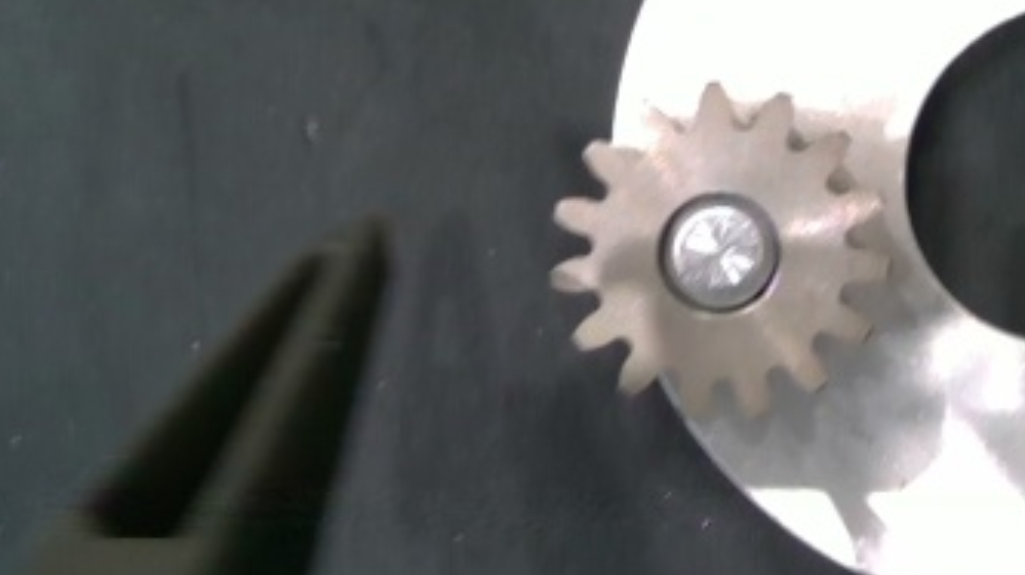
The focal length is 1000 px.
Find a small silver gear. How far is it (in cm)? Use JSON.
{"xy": [718, 269], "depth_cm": 11.8}
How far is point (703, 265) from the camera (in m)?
0.118
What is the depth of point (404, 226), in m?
0.162
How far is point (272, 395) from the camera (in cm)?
9.4
